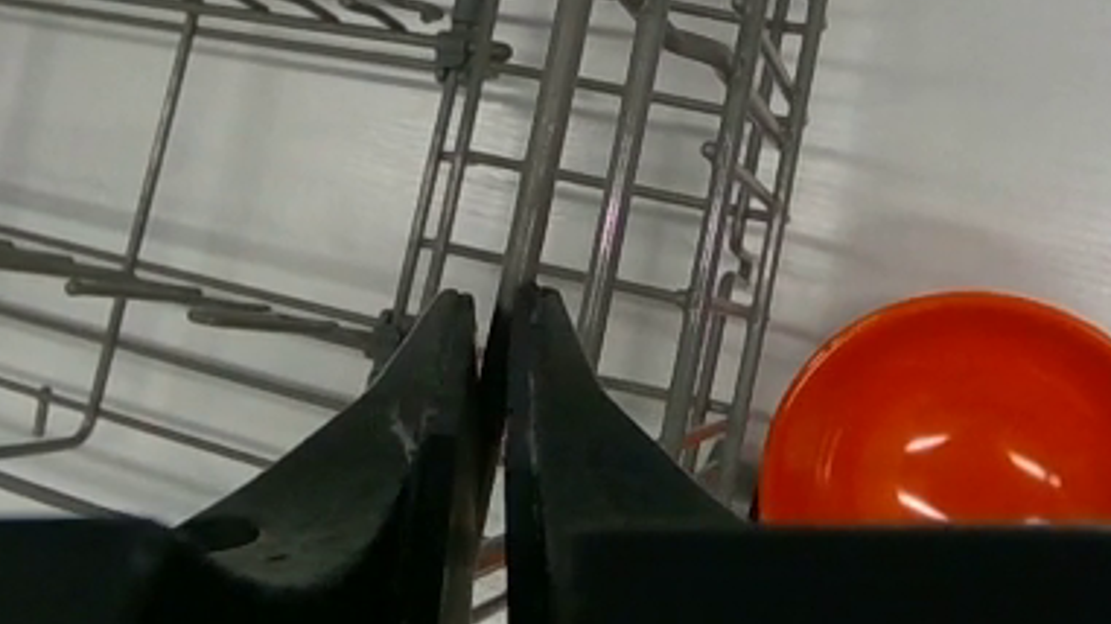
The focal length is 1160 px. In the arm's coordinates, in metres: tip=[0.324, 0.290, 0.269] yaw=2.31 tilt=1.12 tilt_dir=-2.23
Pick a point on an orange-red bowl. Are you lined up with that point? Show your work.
Orange-red bowl: pixel (960, 406)
Where the gripper would land if it went straight down: (773, 371)
Offset right in the picture ≈ 0.054 m
Offset up in the picture ≈ -0.012 m
Picture right, in the arm's axes = (cos(yaw), sin(yaw)) = (cos(2.31), sin(2.31)) = (-0.674, 0.739)
Picture up, in the arm's axes = (-sin(yaw), cos(yaw)) = (-0.739, -0.674)
Move = offset right × picture right + offset up × picture up = 0.054 × (-0.674, 0.739) + (-0.012) × (-0.739, -0.674) = (-0.028, 0.048) m
New position = tip + move = (0.324, 0.290) + (-0.028, 0.048) = (0.296, 0.338) m
Length of the move = √((-0.028)² + 0.048²) = 0.056 m
Lined up (within 0.02 m)? 0.056 ≥ 0.02, so no
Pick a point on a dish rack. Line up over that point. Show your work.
Dish rack: pixel (106, 62)
Where the gripper would land if it went straight down: (773, 371)
Offset right in the picture ≈ -0.251 m
Offset up in the picture ≈ 0.124 m
Picture right, in the arm's axes = (cos(yaw), sin(yaw)) = (cos(2.31), sin(2.31)) = (-0.674, 0.739)
Picture up, in the arm's axes = (-sin(yaw), cos(yaw)) = (-0.739, -0.674)
Move = offset right × picture right + offset up × picture up = -0.251 × (-0.674, 0.739) + 0.124 × (-0.739, -0.674) = (0.078, -0.269) m
New position = tip + move = (0.324, 0.290) + (0.078, -0.269) = (0.402, 0.021) m
Length of the move = √(0.078² + (-0.269)²) = 0.280 m
Lined up before the move (within 0.02 m)? 0.280 ≥ 0.02, so no
